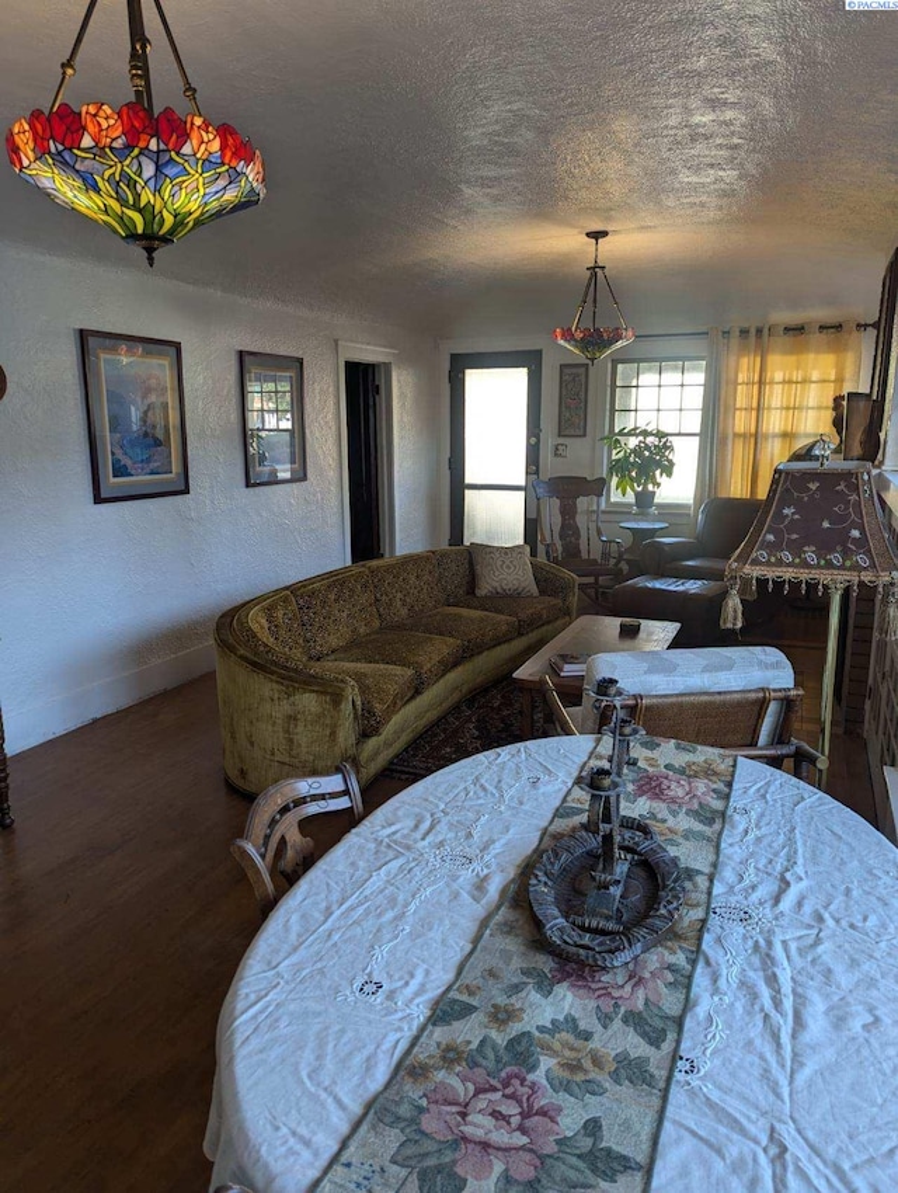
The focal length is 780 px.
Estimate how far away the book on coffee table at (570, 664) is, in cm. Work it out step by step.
Edges: (548, 663), (586, 668)
Actual span ≈ 17.0 cm
Span in pixels = √((586 − 548)² + (668 − 663)²) = 38 px
Depth = focal length × actual span ÷ span in pixels = 780 × 17.0 ÷ 38 = 348.9 cm
